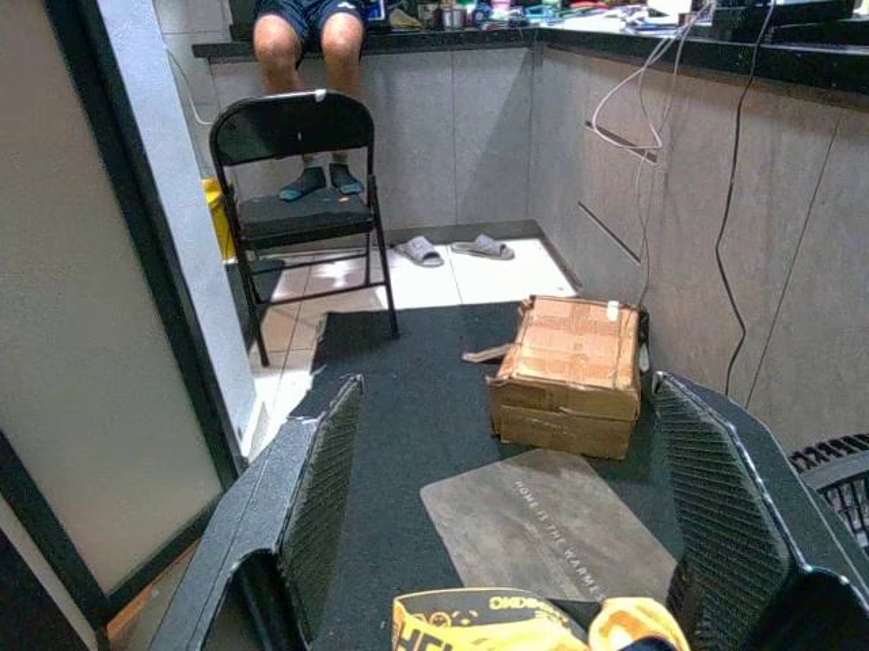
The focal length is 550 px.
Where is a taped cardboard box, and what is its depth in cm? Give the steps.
Pixel: (565, 385)
Endpoints: (502, 364), (638, 383)
Apparent span = sqrt((638 - 502)^2 + (383 - 364)^2) = 137 px
Actual span: about 26.4 cm
Depth = focal length * actual span / apparent span = 550 * 26.4 / 137 = 106.0 cm
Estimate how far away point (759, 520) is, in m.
0.072
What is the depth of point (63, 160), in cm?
70.4
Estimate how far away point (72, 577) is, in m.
0.790
